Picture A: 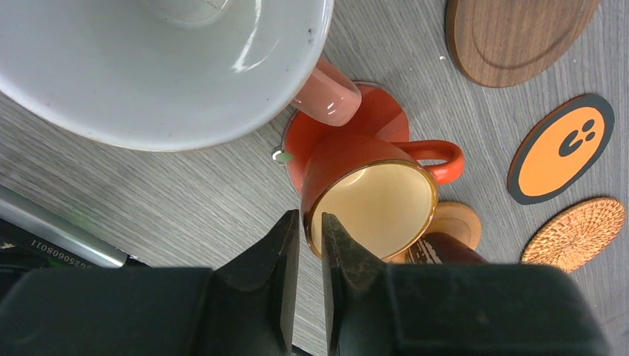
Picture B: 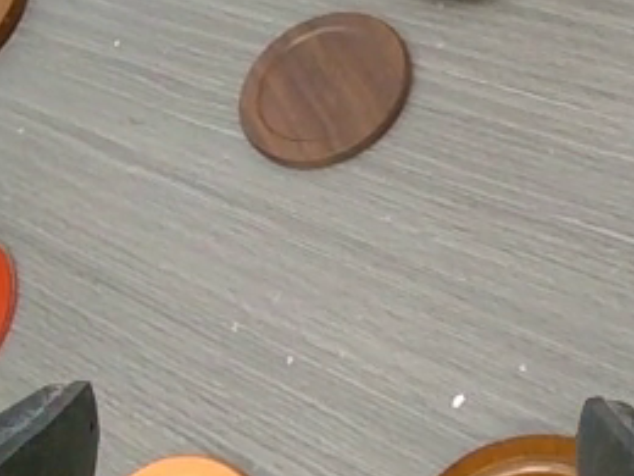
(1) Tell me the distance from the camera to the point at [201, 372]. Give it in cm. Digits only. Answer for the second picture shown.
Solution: 48.0
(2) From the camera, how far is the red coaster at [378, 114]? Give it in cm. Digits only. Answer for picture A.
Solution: 17.9
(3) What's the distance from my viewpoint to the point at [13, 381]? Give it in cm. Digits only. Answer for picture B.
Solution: 52.0
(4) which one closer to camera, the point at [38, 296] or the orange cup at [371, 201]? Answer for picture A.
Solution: point at [38, 296]
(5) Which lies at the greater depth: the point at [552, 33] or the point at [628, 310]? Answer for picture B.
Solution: point at [552, 33]
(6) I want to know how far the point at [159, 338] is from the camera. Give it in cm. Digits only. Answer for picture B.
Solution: 49.8
